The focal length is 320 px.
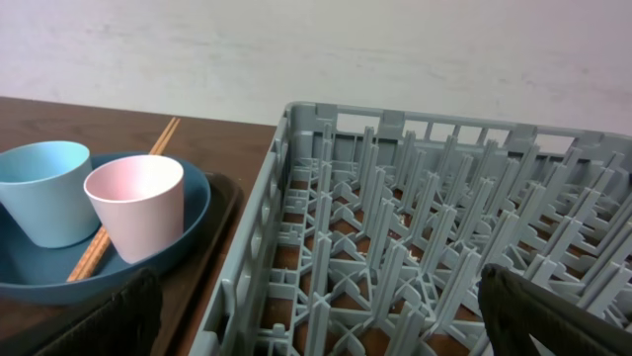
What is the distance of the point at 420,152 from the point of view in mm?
390

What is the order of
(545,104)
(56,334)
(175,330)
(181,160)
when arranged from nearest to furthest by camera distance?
(56,334) → (175,330) → (181,160) → (545,104)

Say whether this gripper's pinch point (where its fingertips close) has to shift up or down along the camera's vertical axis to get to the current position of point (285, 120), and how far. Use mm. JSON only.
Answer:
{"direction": "up", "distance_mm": 102}

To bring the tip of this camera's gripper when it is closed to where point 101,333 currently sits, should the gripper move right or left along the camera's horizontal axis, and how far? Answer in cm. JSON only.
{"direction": "left", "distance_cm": 4.7}

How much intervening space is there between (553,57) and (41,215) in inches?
27.24

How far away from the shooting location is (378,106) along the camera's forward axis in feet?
1.864

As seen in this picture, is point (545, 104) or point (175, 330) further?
point (545, 104)

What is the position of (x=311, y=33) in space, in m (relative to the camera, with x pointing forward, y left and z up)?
(0.517, 0.003, 0.232)

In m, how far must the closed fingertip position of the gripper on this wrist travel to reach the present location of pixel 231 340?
0.115

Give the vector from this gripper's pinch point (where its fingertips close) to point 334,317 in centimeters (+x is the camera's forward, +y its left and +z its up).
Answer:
(16.4, -1.7, -7.9)

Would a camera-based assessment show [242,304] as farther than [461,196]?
No

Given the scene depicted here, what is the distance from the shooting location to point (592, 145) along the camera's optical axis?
1.491 feet

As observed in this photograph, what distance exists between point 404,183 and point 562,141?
11.58 inches

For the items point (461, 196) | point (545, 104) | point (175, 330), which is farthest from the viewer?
point (545, 104)

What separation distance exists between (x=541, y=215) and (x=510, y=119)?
0.207 m

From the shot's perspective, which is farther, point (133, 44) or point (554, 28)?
point (133, 44)

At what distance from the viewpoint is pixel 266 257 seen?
277 millimetres

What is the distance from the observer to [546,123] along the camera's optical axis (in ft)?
1.825

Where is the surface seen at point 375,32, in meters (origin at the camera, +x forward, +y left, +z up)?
(0.508, -0.100, 0.230)

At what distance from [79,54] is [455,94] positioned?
668 mm

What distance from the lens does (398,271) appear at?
23.4 centimetres

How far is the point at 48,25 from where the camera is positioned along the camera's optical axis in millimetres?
548

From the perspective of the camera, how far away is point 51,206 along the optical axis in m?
0.271

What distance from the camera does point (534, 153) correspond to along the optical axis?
0.410 m

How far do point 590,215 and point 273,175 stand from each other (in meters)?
0.438

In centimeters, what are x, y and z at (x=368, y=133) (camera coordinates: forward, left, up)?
(42.2, -7.3, 5.6)

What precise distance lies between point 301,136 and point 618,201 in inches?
18.39
